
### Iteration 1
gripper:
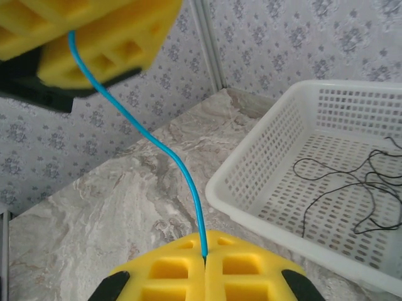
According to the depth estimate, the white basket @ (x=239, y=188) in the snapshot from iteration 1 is 38.8 cm from the camera.
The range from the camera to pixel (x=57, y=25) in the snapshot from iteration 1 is 6.9 cm.

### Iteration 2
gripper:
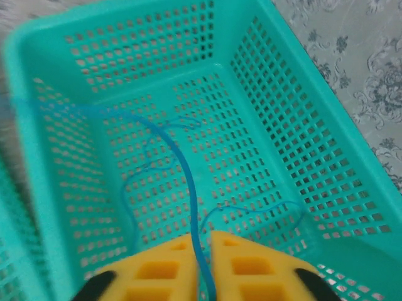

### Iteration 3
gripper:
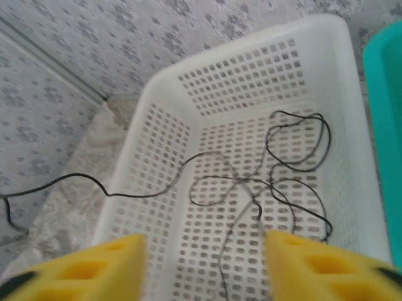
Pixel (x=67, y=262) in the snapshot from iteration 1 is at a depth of 44.8 cm.
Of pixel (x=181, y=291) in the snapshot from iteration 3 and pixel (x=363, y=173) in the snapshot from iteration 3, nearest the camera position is pixel (x=363, y=173) in the snapshot from iteration 3.
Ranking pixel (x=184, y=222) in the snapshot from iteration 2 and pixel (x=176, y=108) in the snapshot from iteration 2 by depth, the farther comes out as pixel (x=176, y=108) in the snapshot from iteration 2.
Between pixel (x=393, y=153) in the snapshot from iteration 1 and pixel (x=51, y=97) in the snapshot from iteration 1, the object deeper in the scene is pixel (x=393, y=153) in the snapshot from iteration 1.
